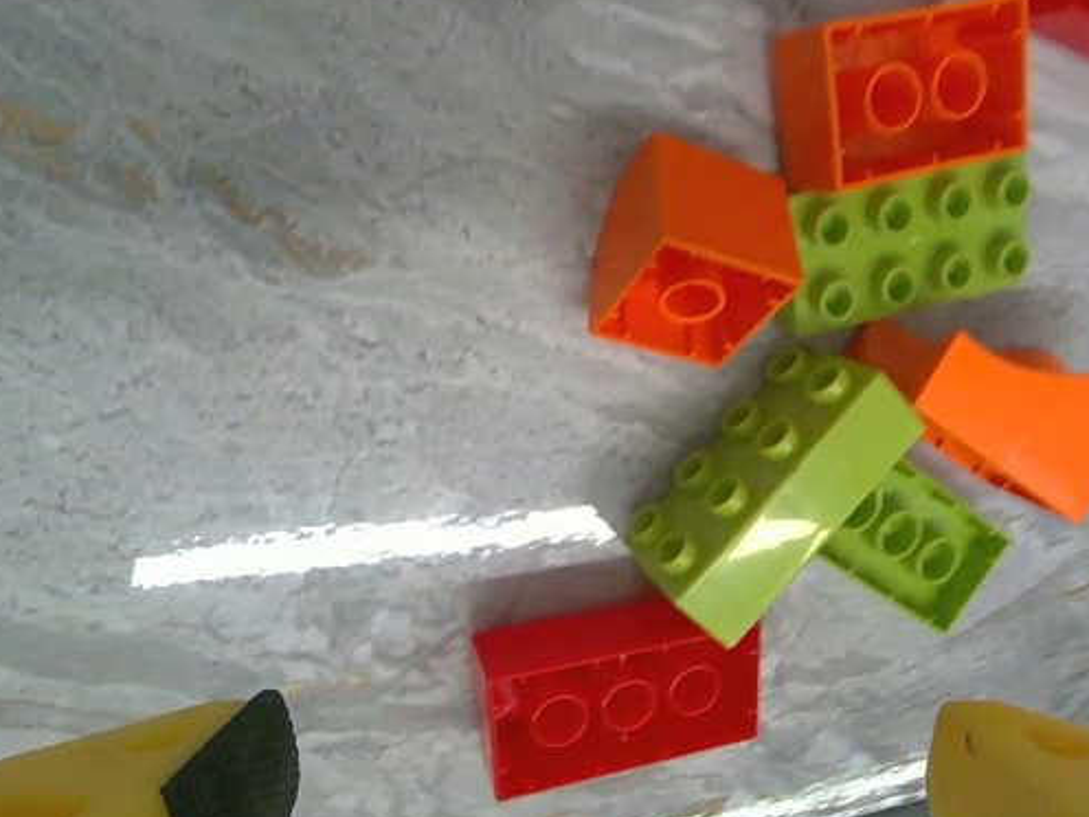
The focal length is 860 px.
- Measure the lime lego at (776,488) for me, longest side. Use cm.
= 6.3
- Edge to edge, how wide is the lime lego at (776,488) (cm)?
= 3.3
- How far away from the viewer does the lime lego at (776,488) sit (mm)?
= 176
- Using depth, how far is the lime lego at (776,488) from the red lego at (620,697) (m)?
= 0.059
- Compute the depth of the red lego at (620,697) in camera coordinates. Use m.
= 0.192
